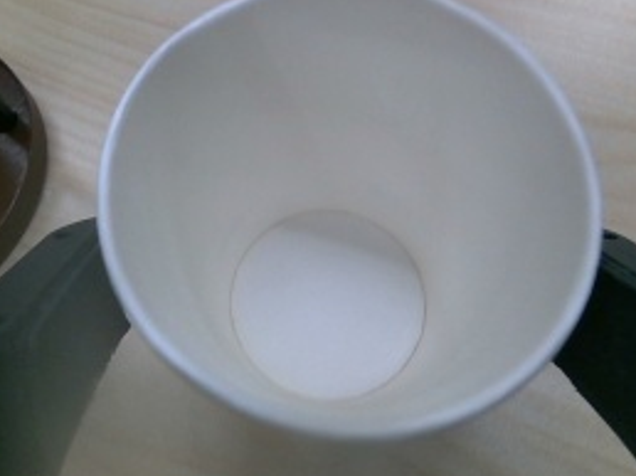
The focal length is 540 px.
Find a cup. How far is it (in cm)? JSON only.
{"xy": [336, 287], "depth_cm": 15.1}
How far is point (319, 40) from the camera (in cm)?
10.5
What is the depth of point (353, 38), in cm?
10.4
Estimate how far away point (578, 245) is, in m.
0.069
